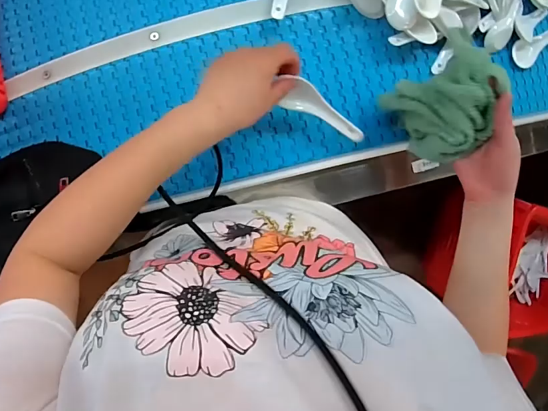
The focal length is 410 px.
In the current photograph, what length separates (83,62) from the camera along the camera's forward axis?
46.7 centimetres

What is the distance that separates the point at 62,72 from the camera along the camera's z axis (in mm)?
465

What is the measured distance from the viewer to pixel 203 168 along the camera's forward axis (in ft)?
1.649

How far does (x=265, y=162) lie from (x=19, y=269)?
316 millimetres

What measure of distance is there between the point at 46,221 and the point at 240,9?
1.117 ft

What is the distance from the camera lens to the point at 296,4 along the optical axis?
482 millimetres

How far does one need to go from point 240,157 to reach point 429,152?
0.749 feet

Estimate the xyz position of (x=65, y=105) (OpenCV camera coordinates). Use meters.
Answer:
(-0.268, -0.135, 0.475)

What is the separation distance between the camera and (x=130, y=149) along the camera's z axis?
0.341 meters

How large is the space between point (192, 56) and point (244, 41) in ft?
0.220

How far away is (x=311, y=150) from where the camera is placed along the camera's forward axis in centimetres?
51.3

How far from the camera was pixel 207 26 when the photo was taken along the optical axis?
0.474 meters

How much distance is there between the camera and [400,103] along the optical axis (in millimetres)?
427

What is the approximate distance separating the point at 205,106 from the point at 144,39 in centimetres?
18.9

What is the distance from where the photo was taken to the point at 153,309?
0.776 feet

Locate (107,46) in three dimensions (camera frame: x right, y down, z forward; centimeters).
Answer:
(-20.6, -20.8, 46.5)

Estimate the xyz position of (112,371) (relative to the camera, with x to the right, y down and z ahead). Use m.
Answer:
(-0.086, 0.092, 0.199)
